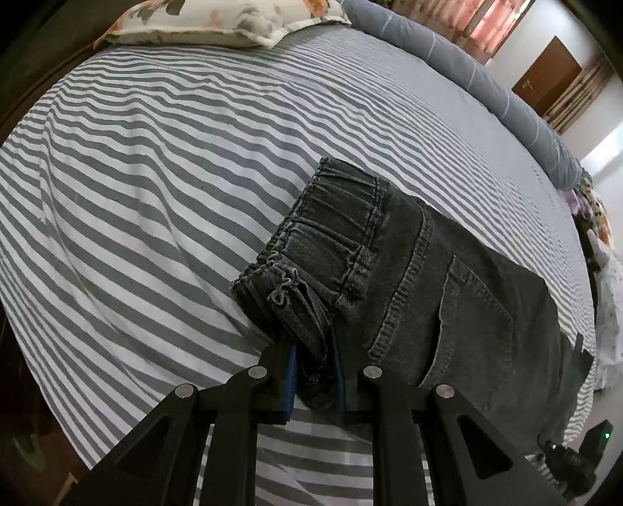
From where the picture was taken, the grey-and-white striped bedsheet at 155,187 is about 0.14 m away.
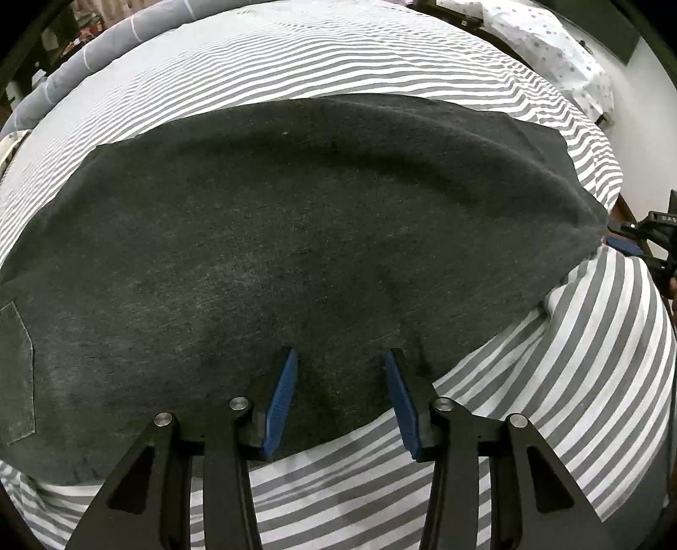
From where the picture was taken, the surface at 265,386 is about 0.08 m away.
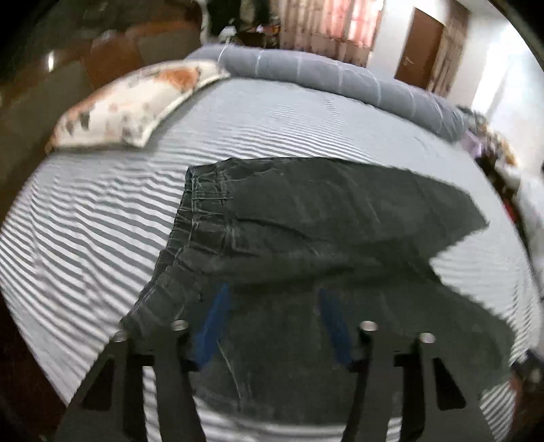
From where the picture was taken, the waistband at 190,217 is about 0.25 m away.
